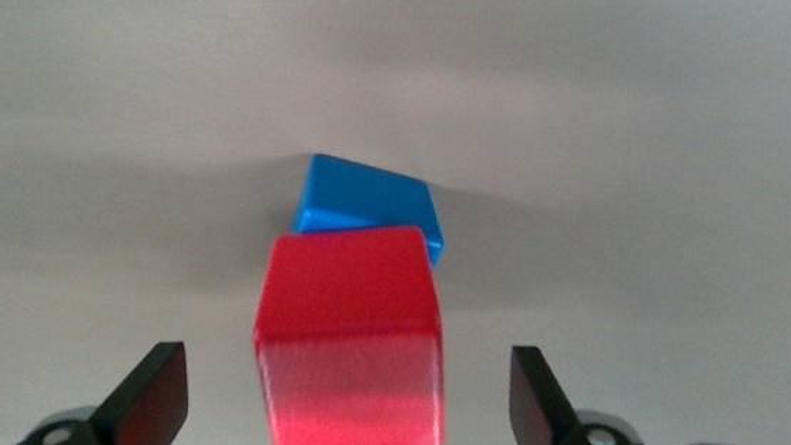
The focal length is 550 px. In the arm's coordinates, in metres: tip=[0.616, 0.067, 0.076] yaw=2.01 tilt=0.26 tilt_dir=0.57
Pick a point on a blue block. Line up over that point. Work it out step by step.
Blue block: pixel (362, 197)
Spot straight below the gripper: (354, 360)
Gap right in the image: about 0.003 m
Gap up in the image: about 0.030 m
Image right, in the arm's axes = (cos(yaw), sin(yaw)) = (cos(2.01), sin(2.01)) = (-0.425, 0.905)
Image up, in the arm's axes = (-sin(yaw), cos(yaw)) = (-0.905, -0.425)
Move = gap right * image right + gap up * image up = 0.003 * (-0.425, 0.905) + 0.030 * (-0.905, -0.425) = (-0.028, -0.010) m
Target = tip + move = (0.616, 0.067) + (-0.028, -0.010) = (0.588, 0.057) m
Length of the move = sqrt((-0.028)^2 + (-0.010)^2) = 0.030 m
Lined up to begin with (within 0.02 m)? 0.030 >= 0.02, so no
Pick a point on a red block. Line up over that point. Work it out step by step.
Red block: pixel (349, 357)
Spot straight below the gripper: (354, 360)
Gap right in the image: about -0.001 m
Gap up in the image: about 0.014 m
Image right, in the arm's axes = (cos(yaw), sin(yaw)) = (cos(2.01), sin(2.01)) = (-0.425, 0.905)
Image up, in the arm's axes = (-sin(yaw), cos(yaw)) = (-0.905, -0.425)
Move = gap right * image right + gap up * image up = -0.001 * (-0.425, 0.905) + 0.014 * (-0.905, -0.425) = (-0.012, -0.007) m
Target = tip + move = (0.616, 0.067) + (-0.012, -0.007) = (0.604, 0.060) m
Length of the move = sqrt((-0.012)^2 + (-0.007)^2) = 0.014 m
Lined up to begin with (within 0.02 m)? 0.014 < 0.02, so yes
